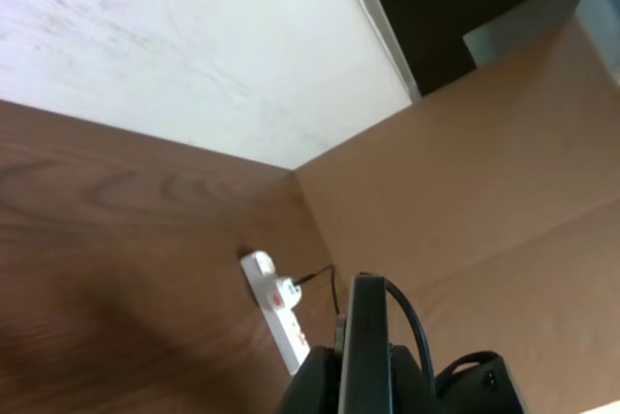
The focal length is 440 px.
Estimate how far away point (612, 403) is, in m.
0.92
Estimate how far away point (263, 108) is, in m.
0.72
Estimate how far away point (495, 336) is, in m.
1.00
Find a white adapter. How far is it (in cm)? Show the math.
Position in the image: (276, 293)
Edges: (264, 317), (298, 301)
Size in pixels = √((298 - 264)² + (317 - 301)²) = 38 px
True size ≈ 6.1 cm
Distance = focal length · true size / size in pixels = 440 · 6.1 / 38 = 70.6 cm
